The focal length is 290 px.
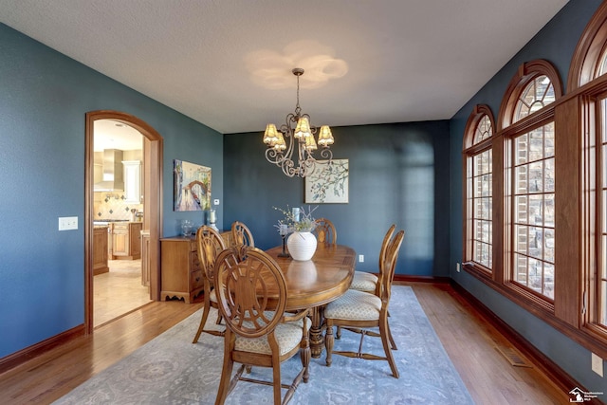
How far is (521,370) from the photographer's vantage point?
225cm

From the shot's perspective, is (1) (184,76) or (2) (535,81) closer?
(2) (535,81)

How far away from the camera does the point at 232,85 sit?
11.0ft

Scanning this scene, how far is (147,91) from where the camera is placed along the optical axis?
357 cm

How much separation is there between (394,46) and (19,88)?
3119 mm

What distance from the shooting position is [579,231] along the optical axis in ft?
6.21

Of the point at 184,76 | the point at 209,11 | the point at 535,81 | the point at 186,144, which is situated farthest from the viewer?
the point at 186,144

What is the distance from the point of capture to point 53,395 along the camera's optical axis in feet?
6.38

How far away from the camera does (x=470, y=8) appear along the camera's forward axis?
2031mm

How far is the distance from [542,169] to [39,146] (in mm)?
4336

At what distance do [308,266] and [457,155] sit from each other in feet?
10.8

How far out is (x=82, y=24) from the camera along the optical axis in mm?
2211

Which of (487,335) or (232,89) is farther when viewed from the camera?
(232,89)

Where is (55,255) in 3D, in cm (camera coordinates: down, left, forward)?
(48, 225, 263)

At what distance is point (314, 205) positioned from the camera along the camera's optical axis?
526cm

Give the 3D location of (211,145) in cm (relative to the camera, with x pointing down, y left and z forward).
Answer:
(-104, 167, 530)

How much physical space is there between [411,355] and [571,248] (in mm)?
1420

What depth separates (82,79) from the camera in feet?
9.43

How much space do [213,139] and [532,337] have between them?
515 cm

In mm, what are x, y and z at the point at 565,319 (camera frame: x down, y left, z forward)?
(806, -1811, 2004)

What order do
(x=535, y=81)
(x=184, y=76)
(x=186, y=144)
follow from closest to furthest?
(x=535, y=81), (x=184, y=76), (x=186, y=144)

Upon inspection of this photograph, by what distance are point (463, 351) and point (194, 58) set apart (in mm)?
3597

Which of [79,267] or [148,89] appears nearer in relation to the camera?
[79,267]
